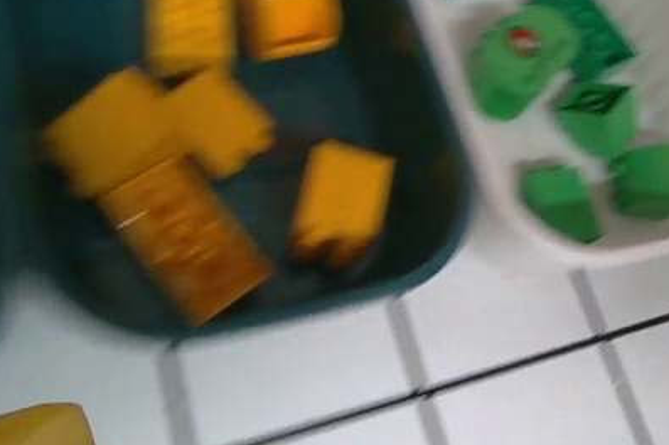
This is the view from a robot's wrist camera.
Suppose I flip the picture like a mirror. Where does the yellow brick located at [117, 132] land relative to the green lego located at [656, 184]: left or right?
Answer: Right
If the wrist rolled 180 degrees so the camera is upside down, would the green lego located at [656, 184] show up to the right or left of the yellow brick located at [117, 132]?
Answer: Left
